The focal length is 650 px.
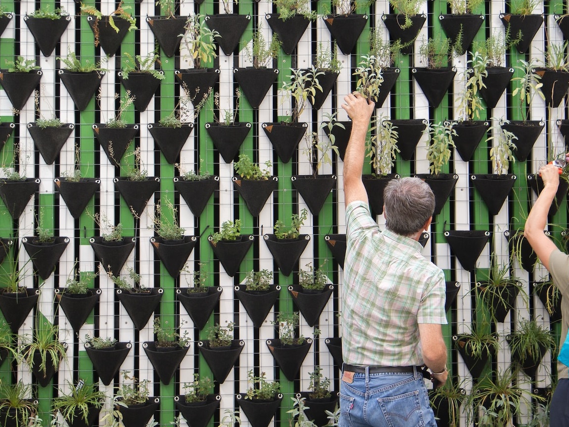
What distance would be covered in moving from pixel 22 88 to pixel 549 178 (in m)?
3.35

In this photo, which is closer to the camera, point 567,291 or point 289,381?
point 567,291

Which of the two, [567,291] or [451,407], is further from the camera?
[451,407]

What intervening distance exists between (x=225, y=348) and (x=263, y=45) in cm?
197

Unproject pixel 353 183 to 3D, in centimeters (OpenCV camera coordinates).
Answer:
(37, -16, 351)

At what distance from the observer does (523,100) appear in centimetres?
435

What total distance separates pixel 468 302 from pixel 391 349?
59.9 inches

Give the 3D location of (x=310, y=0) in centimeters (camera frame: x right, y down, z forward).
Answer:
(17, -142, 435)

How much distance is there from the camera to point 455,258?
4389mm

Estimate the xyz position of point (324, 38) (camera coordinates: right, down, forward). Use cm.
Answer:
(26, -117, 437)

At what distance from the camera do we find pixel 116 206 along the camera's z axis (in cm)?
425

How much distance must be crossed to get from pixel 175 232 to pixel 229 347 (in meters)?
0.81

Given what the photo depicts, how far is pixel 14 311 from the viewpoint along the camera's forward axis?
407 cm

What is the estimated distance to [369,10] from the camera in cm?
438

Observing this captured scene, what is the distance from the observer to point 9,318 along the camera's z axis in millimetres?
4066

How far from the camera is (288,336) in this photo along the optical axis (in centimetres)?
422

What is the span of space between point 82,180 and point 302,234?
146 centimetres

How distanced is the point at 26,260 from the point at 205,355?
4.26 ft

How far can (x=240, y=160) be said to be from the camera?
4.21 m

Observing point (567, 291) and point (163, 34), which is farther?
point (163, 34)

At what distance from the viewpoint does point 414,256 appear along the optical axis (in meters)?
3.03
